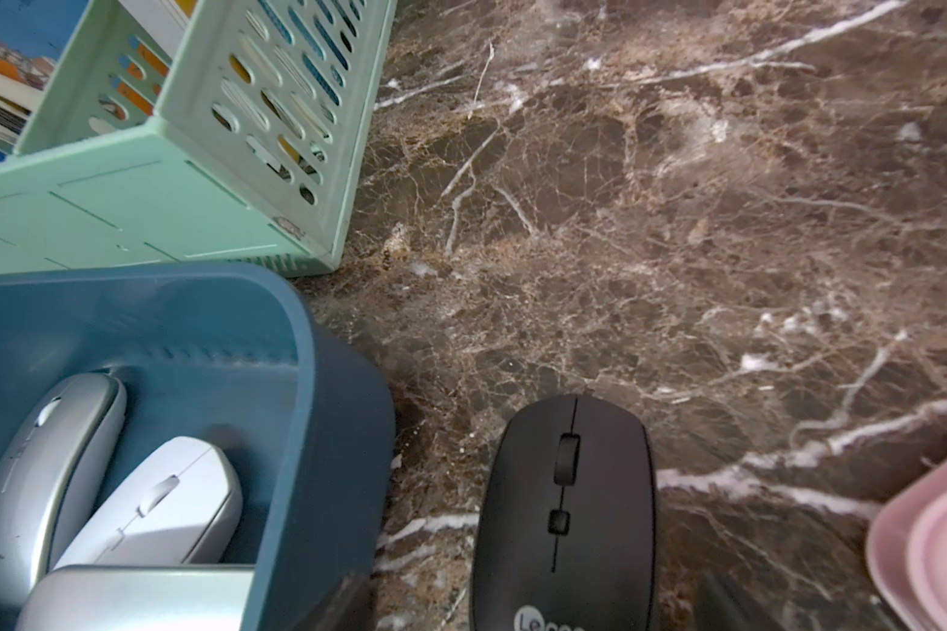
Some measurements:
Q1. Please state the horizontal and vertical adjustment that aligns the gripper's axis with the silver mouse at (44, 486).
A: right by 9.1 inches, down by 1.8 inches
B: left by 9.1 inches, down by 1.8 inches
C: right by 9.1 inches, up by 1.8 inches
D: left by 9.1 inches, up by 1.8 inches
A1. B: left by 9.1 inches, down by 1.8 inches

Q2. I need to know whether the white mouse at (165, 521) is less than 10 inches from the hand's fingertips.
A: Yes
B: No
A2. A: Yes

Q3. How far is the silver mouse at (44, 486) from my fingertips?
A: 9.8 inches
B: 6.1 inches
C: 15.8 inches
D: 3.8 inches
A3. A: 9.8 inches

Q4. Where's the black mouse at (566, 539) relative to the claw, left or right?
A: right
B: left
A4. A: right

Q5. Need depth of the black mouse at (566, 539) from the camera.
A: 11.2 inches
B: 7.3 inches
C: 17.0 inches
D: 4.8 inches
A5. D: 4.8 inches

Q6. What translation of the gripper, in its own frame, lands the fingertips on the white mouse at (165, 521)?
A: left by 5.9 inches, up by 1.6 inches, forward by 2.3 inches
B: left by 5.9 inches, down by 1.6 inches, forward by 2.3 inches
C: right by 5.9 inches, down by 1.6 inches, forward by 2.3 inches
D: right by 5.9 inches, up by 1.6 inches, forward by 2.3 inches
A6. B: left by 5.9 inches, down by 1.6 inches, forward by 2.3 inches

